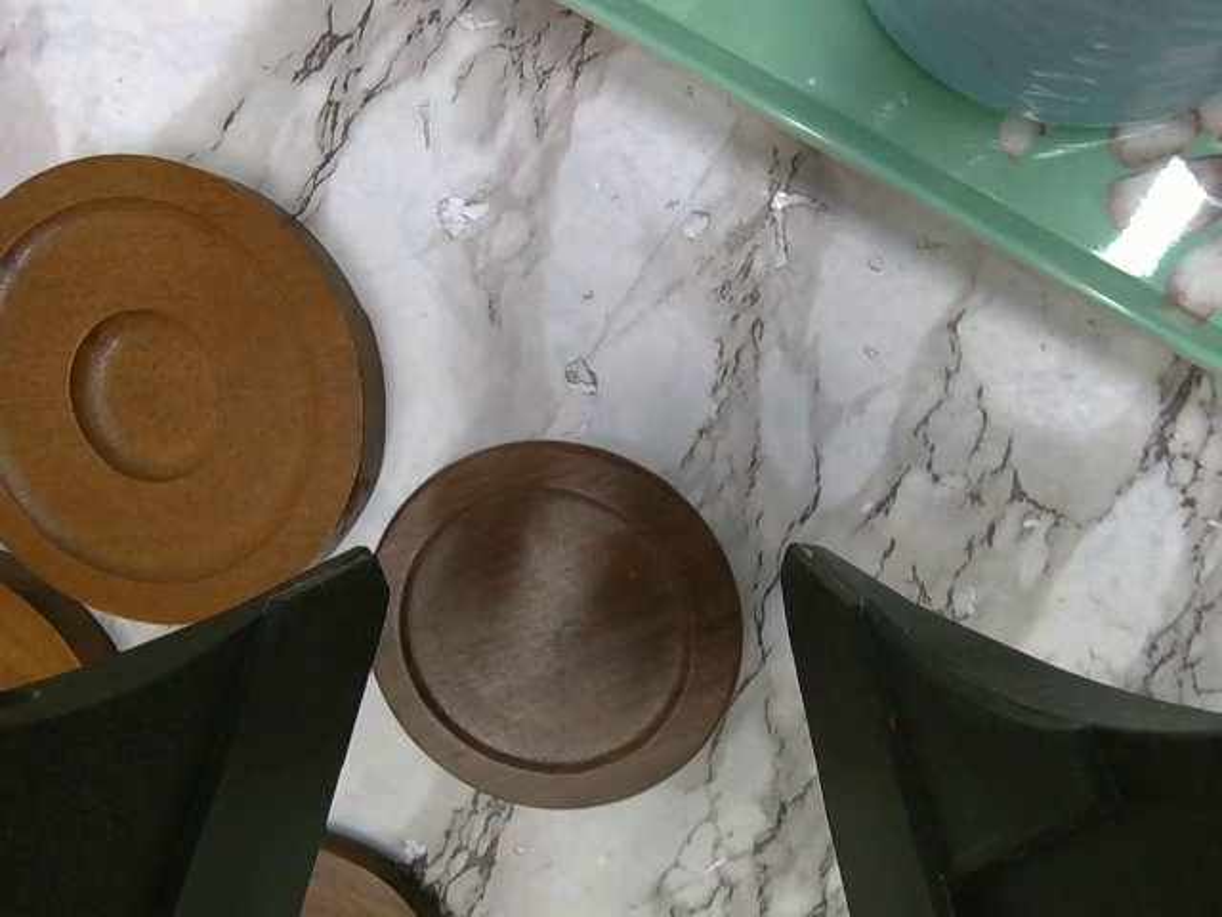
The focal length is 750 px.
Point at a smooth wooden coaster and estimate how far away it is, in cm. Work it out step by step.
Location: (562, 648)
Opposite edges: (556, 807), (562, 444)
Size in the image = √((562 − 556)² + (807 − 444)²) = 363 px
Actual size ≈ 8.8 cm
Distance = focal length × actual size ÷ size in the image = 750 × 8.8 ÷ 363 = 18.2 cm
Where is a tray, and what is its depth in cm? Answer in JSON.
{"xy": [1114, 211], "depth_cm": 14.9}
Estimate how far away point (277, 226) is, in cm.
16.3
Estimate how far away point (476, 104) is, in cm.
16.4
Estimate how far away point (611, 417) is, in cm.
17.1
